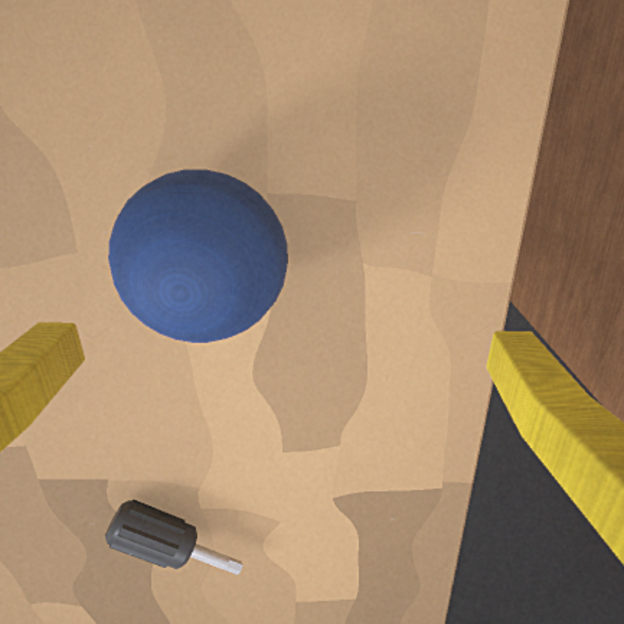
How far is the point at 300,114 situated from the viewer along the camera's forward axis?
181mm

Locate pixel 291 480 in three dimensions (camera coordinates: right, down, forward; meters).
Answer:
(-0.012, 0.103, 0.280)

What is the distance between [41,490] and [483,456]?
3.818 ft

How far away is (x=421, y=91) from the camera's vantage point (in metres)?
0.176

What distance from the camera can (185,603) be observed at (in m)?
0.339

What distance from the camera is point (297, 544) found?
1.010 ft

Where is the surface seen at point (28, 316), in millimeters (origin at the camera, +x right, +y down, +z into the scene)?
(-141, 2, 227)

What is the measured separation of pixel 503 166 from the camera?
0.190m

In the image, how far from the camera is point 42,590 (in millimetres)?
331

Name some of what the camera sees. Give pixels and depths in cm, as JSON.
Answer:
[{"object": "screwdriver", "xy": [160, 538], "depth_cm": 27.4}, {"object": "ball", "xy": [198, 255], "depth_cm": 14.3}]

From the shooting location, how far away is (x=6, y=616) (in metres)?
0.346

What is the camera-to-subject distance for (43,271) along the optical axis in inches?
8.49
